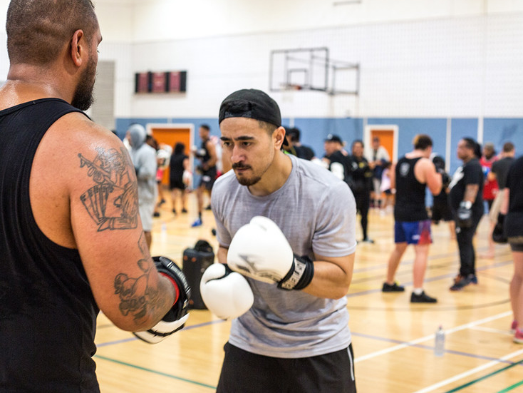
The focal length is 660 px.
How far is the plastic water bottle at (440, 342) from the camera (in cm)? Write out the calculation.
Opposite edges: (440, 325), (439, 356)
True size ≈ 25.7 cm
Size in the image = √((440 − 439)² + (356 − 325)²) = 31 px
Depth = focal length × true size / size in the image = 660 × 25.7 / 31 = 547.2 cm
